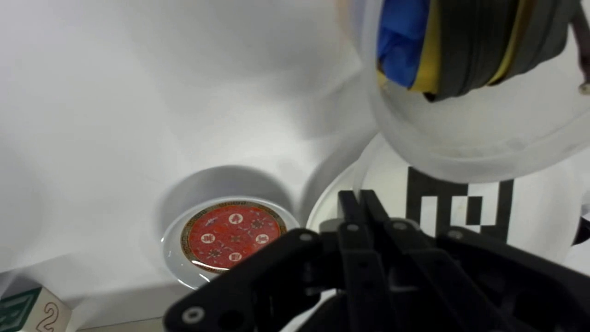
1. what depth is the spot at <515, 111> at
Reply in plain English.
It's roughly 7.2 inches from the lens.
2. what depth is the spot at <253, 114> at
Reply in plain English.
It's roughly 7.1 inches from the lens.
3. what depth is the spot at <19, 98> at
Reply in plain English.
It's roughly 6.0 inches from the lens.
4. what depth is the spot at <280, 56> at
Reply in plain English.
It's roughly 6.5 inches from the lens.
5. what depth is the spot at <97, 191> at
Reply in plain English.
It's roughly 7.4 inches from the lens.
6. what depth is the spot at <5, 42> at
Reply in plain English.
It's roughly 5.5 inches from the lens.
